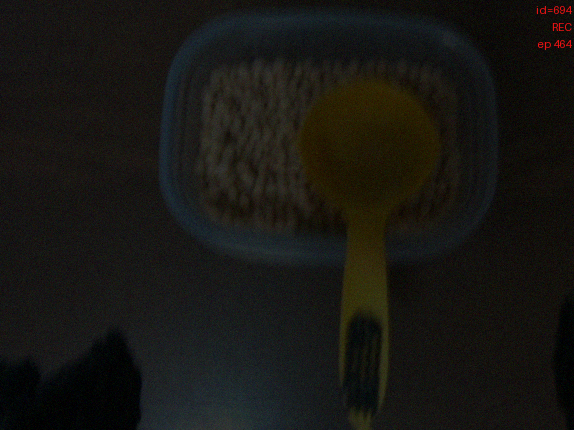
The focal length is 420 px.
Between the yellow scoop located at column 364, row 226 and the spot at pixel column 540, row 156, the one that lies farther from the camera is the spot at pixel column 540, row 156.
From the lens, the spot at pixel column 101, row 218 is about two hundred eighty-two millimetres away.
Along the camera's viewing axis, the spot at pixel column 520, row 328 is two hundred forty-nine millimetres out.
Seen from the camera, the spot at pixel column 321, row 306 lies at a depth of two hundred sixty-three millimetres.
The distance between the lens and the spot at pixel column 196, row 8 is two hundred eighty-nine millimetres.
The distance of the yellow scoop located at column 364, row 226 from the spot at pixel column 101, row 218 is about one hundred eighty-one millimetres.
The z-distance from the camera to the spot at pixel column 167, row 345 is two hundred seventy-one millimetres.
